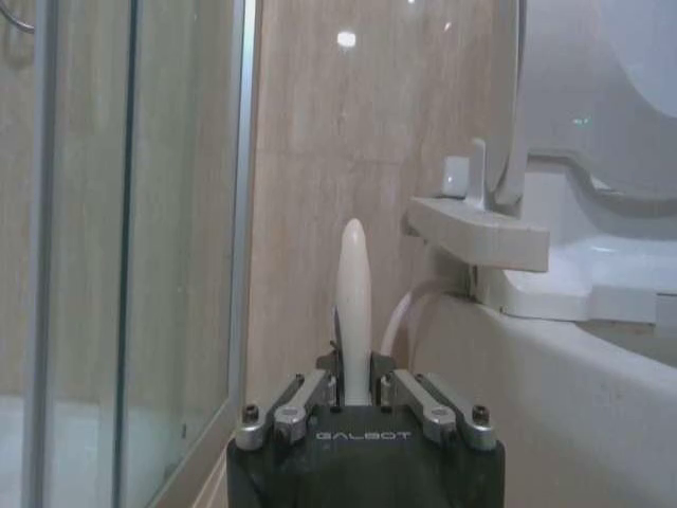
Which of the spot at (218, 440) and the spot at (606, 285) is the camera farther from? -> the spot at (218, 440)
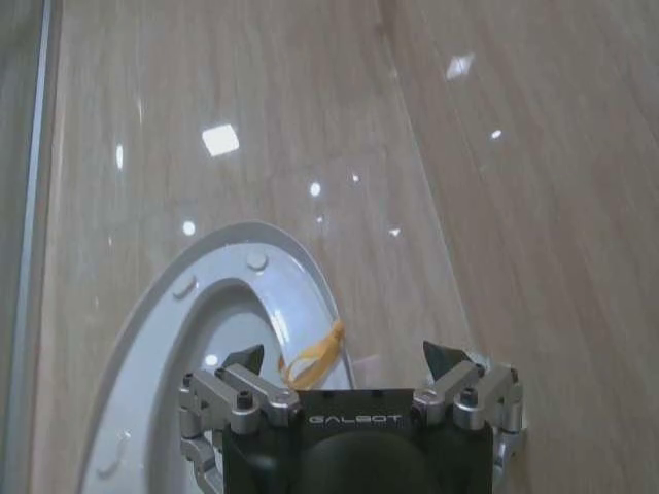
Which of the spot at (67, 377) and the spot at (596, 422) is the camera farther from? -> the spot at (67, 377)
